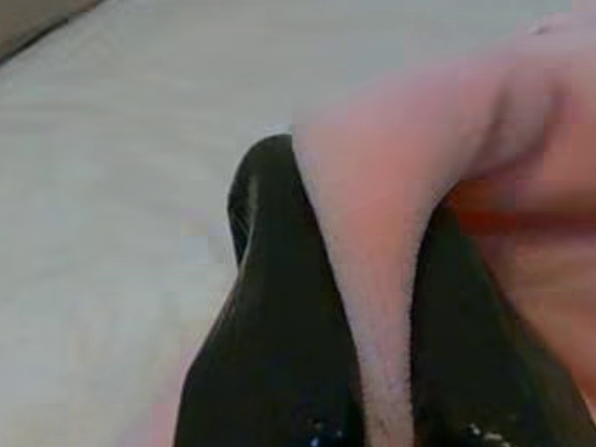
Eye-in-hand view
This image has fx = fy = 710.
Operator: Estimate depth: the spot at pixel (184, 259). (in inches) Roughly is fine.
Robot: ~18 inches.
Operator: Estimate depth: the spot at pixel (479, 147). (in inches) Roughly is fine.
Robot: ~3 inches.
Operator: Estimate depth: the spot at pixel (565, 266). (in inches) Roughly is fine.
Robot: ~4 inches.
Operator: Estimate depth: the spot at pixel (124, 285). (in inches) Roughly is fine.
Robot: ~17 inches.
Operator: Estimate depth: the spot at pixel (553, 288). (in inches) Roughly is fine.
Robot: ~4 inches.
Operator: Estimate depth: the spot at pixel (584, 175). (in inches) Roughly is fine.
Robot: ~3 inches.
